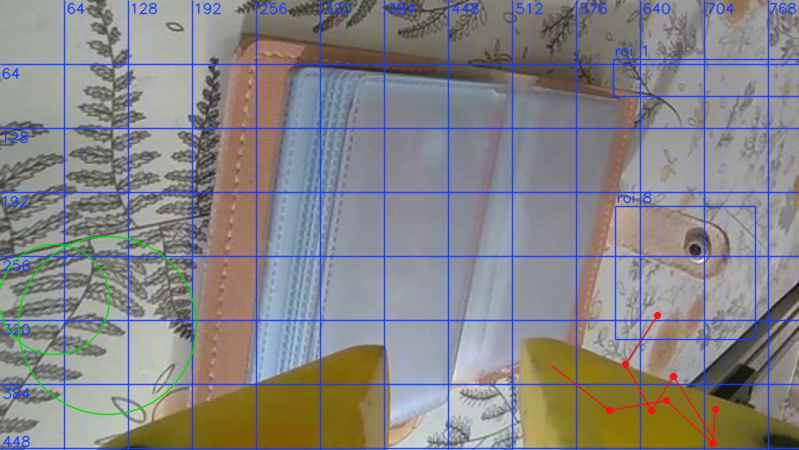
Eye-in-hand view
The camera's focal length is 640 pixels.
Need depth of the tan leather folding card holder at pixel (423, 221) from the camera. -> approximately 163 millimetres
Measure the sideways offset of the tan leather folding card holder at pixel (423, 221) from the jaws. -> left by 7 millimetres
